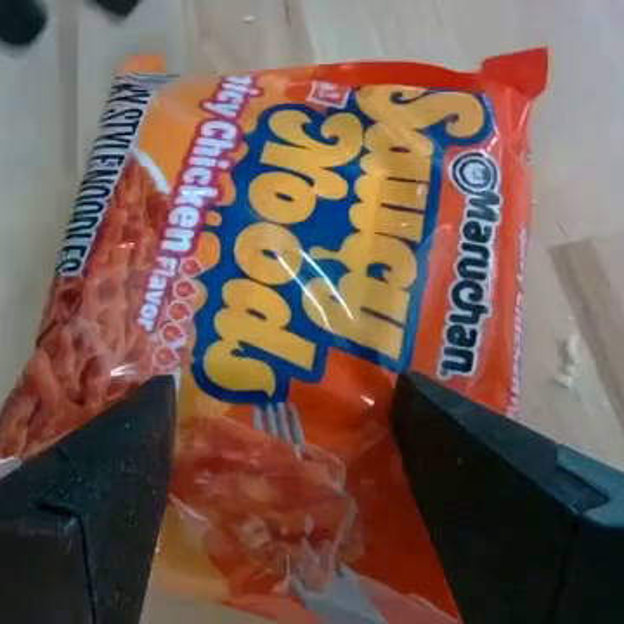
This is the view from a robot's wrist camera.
From the fingertips, the distance to the orange packet at x=285, y=330 comes to 0.016 m.
